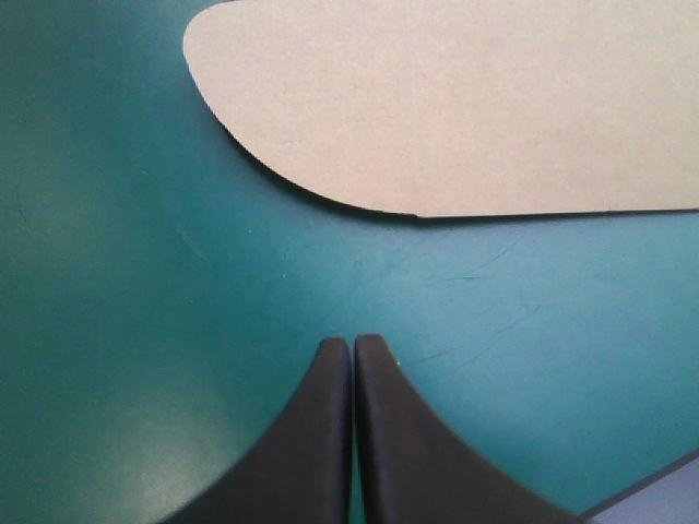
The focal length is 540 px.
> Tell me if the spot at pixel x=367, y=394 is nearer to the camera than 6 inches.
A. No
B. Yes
B. Yes
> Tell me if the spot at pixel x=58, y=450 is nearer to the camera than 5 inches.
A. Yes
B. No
B. No
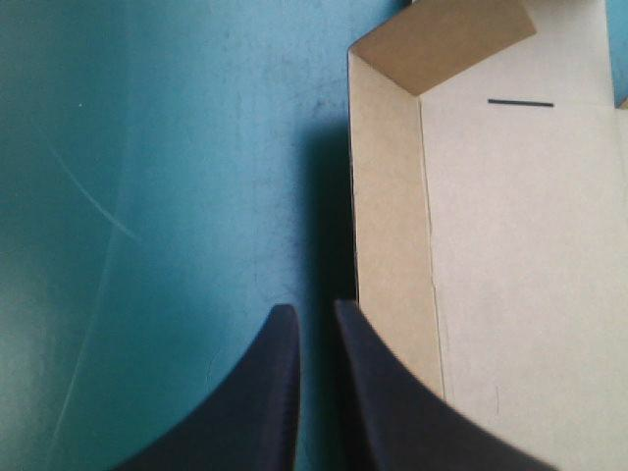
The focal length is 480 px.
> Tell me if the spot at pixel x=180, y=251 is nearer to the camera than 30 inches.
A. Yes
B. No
A. Yes
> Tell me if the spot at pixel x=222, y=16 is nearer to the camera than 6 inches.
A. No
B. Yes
A. No
